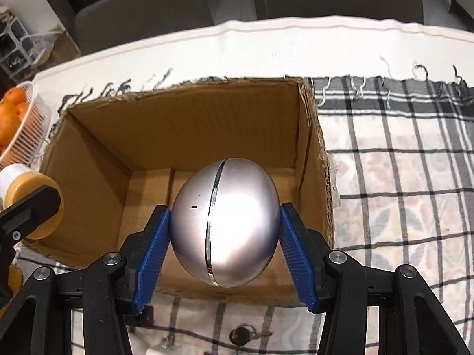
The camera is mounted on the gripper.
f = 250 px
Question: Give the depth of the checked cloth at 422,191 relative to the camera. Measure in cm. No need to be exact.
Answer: Its depth is about 24 centimetres.

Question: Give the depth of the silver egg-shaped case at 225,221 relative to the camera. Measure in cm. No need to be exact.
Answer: Its depth is about 10 centimetres.

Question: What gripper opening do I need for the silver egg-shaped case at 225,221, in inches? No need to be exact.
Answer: Best guess: 2 inches.

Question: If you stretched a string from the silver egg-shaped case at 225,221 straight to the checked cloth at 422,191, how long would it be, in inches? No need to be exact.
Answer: Estimated: 11 inches.

